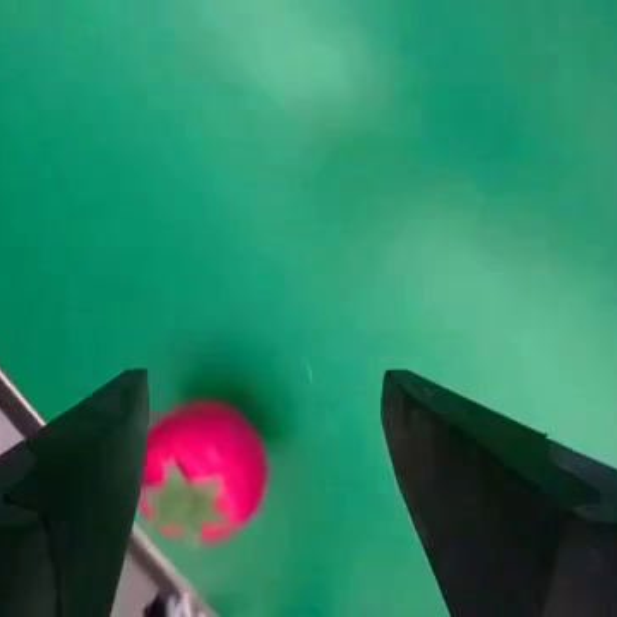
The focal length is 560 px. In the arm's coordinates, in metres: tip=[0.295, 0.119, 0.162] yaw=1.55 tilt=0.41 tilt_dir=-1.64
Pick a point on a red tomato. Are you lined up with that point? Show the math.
Red tomato: at (204, 479)
Spot straight below the gripper: (397, 235)
Error right in the picture ≈ -0.068 m
Error up in the picture ≈ -0.109 m
Picture right, in the arm's axes = (cos(yaw), sin(yaw)) = (cos(1.55), sin(1.55)) = (0.021, 1.000)
Picture up, in the arm's axes = (-sin(yaw), cos(yaw)) = (-1.000, 0.021)
Move = error right · picture right + error up · picture up = -0.068 · (0.021, 1.000) + (-0.109) · (-1.000, 0.021) = (0.108, -0.070) m
Goal = tip + move = (0.295, 0.119) + (0.108, -0.070) = (0.403, 0.049) m
Length of the move = √(0.108² + (-0.070)²) = 0.129 m
Lined up (within 0.02 m)? 0.129 ≥ 0.02, so no
